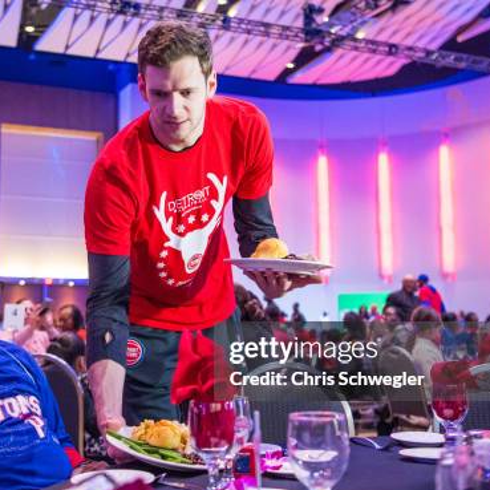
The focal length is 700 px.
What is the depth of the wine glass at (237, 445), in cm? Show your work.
Edge pixels: (241, 395), (227, 484)
Real span ≈ 16.9 cm
Span in the image = √((241 - 227)² + (484 - 395)²) = 90 px
Distance from the camera = focal length × real span / span in the image = 700 × 16.9 / 90 = 131.4 cm
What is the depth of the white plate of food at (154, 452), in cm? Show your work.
Edge pixels: (107, 447), (203, 462)
Real span ≈ 20.2 cm
Span in the image = √((203 - 107)² + (462 - 447)²) = 97 px
Distance from the camera = focal length × real span / span in the image = 700 × 20.2 / 97 = 145.8 cm
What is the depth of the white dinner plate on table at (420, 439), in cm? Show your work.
Edge pixels: (391, 438), (444, 438)
Real span ≈ 13.5 cm
Span in the image = 444 - 391 = 53 px
Distance from the camera = focal length × real span / span in the image = 700 × 13.5 / 53 = 178.3 cm
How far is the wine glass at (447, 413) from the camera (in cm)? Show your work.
Edge pixels: (449, 383), (449, 445)
Real span ≈ 14.3 cm
Span in the image = 445 - 383 = 62 px
Distance from the camera = focal length × real span / span in the image = 700 × 14.3 / 62 = 161.5 cm
